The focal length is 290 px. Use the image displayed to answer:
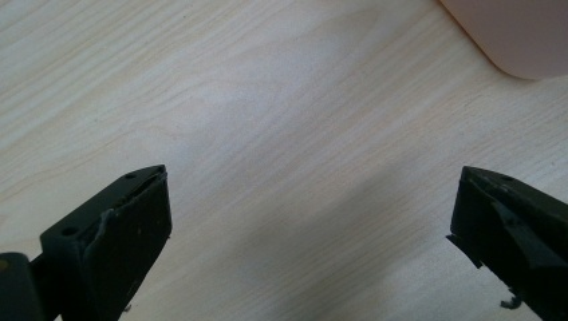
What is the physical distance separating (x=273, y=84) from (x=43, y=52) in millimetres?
130

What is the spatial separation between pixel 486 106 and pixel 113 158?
0.578ft

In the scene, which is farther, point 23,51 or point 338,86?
point 23,51

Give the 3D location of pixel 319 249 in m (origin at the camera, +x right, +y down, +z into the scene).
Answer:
(0.016, 0.039, 0.127)

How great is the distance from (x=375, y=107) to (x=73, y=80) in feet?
0.511

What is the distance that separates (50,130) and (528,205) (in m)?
0.200

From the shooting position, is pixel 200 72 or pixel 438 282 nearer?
pixel 438 282

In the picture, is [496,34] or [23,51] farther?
[23,51]

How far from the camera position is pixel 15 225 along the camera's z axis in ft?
0.483

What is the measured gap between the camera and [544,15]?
0.314 ft

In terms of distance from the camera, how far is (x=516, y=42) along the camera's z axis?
110 millimetres

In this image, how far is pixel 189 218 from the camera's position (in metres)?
0.136

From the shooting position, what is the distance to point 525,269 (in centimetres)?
6.6

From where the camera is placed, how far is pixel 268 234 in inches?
5.15

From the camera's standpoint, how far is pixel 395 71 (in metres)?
0.132

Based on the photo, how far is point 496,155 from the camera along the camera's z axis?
0.401 ft

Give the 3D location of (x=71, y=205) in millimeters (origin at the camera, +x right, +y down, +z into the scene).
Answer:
(-106, 22, 145)

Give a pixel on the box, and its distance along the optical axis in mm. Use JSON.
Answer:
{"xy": [515, 34], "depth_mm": 108}
